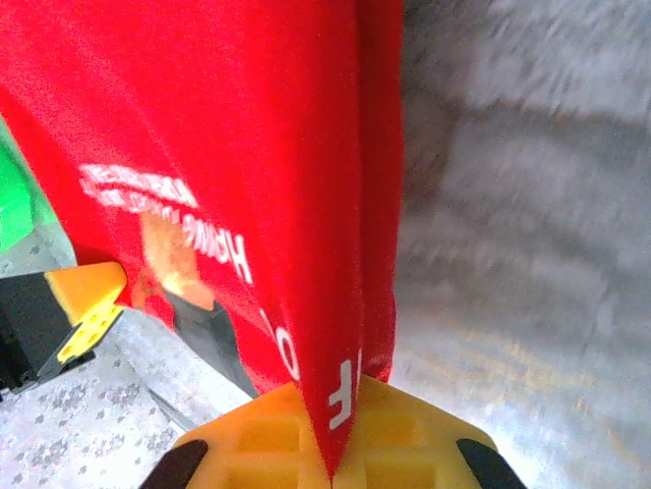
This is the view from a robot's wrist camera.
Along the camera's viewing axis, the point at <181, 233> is 13.2 cm out.
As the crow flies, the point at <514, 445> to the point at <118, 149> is 15.7 cm.
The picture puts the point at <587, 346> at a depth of 7.7 cm.
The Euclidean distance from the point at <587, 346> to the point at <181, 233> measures 11.6 cm.
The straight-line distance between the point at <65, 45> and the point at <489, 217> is 13.4 cm.
